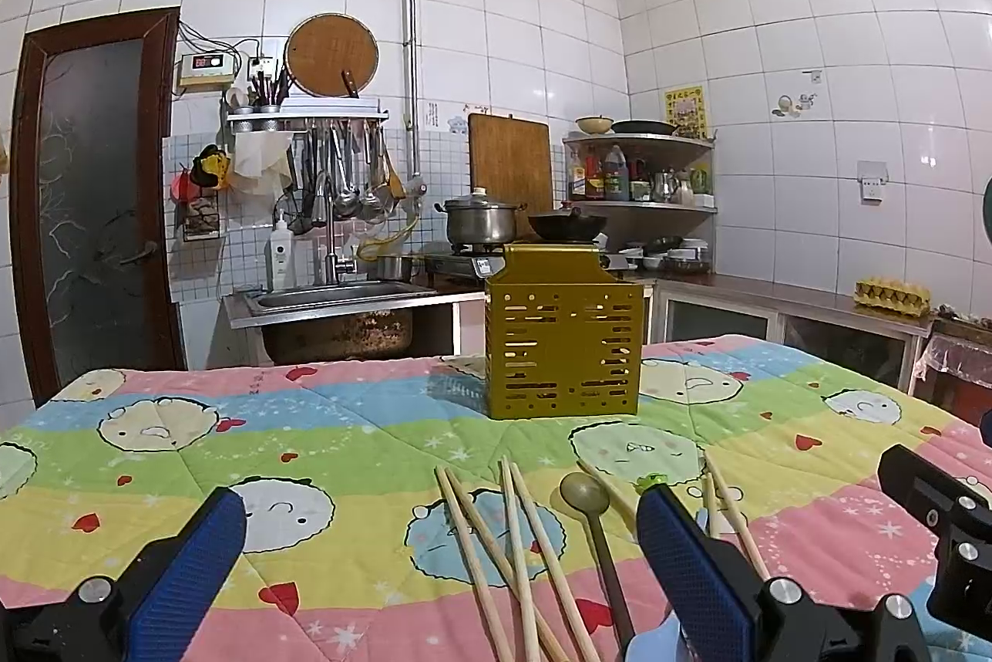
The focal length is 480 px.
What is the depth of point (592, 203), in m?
2.069
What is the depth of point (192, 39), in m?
1.270
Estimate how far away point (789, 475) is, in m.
0.289
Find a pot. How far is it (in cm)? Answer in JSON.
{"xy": [482, 222], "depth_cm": 153.9}
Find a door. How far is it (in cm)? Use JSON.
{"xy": [88, 206], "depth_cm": 127.9}
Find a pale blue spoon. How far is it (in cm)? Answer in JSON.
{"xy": [655, 661], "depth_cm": 16.3}
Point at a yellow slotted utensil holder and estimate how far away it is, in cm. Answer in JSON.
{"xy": [561, 352], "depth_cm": 44.0}
